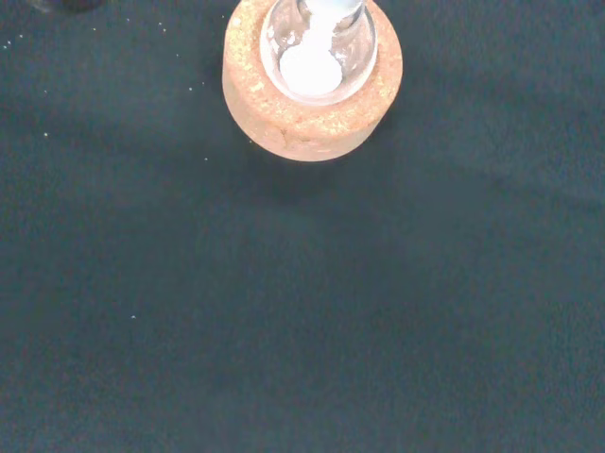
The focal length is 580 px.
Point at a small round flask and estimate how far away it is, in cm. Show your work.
Position in the image: (318, 42)
Endpoints: (261, 52), (376, 52)
Size in the image = 376 - 261 = 115 px
True size ≈ 4.9 cm
Distance = focal length · true size / size in the image = 580 · 4.9 / 115 = 24.7 cm
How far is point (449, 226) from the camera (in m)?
0.274
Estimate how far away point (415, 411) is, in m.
0.248
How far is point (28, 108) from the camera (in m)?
0.250
